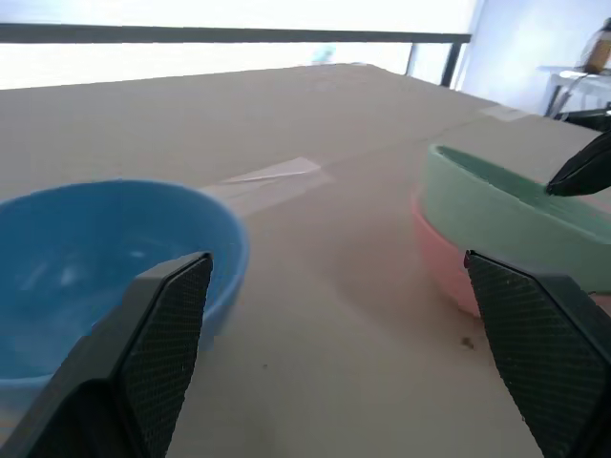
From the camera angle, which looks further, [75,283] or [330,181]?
[330,181]

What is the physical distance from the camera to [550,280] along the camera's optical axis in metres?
0.07

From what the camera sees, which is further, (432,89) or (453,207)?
(432,89)

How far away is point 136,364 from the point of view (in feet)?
0.20

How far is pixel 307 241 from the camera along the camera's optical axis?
0.953 feet

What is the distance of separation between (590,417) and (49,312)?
23.0 cm

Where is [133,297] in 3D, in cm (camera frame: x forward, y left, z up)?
(7.2, 3.3, -1.3)

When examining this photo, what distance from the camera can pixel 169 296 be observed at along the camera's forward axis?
0.246ft

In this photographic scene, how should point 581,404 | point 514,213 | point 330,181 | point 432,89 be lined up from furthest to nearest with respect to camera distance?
point 432,89 → point 330,181 → point 514,213 → point 581,404

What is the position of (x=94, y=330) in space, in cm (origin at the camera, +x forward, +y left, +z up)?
(6.4, 3.7, -1.7)

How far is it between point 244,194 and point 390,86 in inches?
21.78

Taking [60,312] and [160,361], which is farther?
[60,312]

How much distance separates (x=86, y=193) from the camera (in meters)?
0.22

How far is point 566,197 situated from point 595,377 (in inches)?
9.24

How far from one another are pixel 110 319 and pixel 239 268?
109 mm

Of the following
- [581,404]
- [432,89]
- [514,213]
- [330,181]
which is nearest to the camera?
[581,404]

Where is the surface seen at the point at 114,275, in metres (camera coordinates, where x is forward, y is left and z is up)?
(0.226, 0.117, -0.027)

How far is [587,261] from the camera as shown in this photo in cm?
16.8

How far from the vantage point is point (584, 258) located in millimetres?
167

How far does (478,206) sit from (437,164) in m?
0.03

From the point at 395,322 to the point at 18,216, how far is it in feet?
0.71

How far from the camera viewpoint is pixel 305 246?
285 millimetres

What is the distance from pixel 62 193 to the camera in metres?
0.21
